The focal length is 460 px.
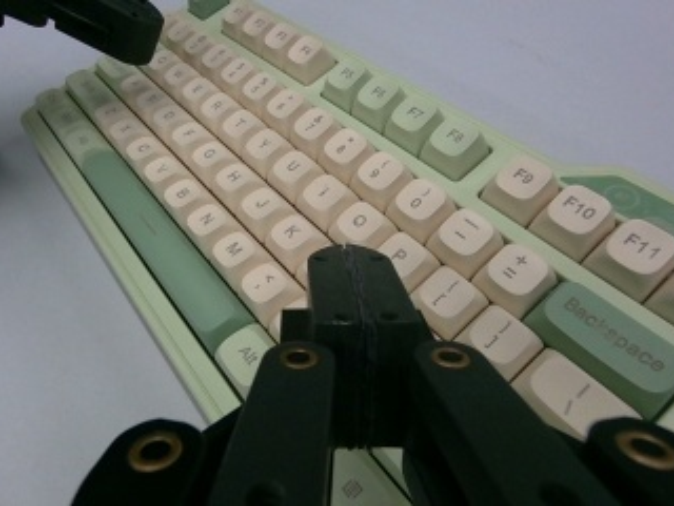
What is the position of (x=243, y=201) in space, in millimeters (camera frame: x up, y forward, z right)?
(19, 170, -35)

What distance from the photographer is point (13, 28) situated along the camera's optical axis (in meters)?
0.344

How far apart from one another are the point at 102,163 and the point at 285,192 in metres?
0.089

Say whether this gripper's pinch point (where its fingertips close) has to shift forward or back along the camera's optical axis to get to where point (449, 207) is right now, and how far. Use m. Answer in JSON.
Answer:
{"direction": "forward", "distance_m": 0.040}

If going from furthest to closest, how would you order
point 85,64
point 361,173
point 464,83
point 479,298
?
1. point 85,64
2. point 464,83
3. point 361,173
4. point 479,298

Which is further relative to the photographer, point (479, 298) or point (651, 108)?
point (651, 108)

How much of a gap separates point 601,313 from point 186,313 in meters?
0.123

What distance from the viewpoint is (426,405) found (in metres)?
0.063

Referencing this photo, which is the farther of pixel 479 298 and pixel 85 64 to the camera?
pixel 85 64

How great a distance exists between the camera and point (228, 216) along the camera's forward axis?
6.66 inches

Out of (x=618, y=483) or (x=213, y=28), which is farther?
(x=213, y=28)

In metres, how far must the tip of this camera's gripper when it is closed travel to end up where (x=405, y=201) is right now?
0.054

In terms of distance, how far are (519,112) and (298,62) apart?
106 millimetres

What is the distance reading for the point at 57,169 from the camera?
0.207m

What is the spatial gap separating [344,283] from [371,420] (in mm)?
25

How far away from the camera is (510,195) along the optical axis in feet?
0.491

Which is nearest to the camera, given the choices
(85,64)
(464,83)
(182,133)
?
(182,133)

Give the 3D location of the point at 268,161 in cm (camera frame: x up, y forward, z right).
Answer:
(3.6, 18.1, -2.8)

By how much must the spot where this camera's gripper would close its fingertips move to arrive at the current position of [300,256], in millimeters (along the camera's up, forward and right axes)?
(5, 41, -13)

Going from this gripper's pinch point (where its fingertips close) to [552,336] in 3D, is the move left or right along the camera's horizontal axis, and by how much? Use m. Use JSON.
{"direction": "right", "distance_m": 0.057}

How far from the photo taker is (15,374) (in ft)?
0.568

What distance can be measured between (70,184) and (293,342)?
176mm

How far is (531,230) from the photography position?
14.9cm

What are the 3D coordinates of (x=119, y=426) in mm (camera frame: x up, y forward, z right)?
(-62, 157, -78)

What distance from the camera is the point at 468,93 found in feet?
0.764

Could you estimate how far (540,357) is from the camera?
0.126 meters
